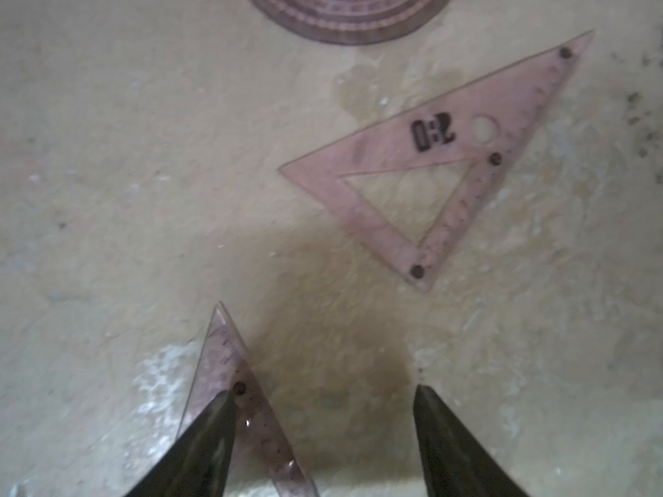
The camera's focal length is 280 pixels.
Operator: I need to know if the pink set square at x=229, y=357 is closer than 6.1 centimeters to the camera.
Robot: Nope.
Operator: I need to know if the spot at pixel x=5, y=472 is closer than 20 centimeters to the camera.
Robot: Yep.
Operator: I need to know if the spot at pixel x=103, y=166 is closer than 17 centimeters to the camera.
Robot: Yep.
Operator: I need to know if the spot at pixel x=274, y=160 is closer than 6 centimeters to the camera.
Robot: Nope.
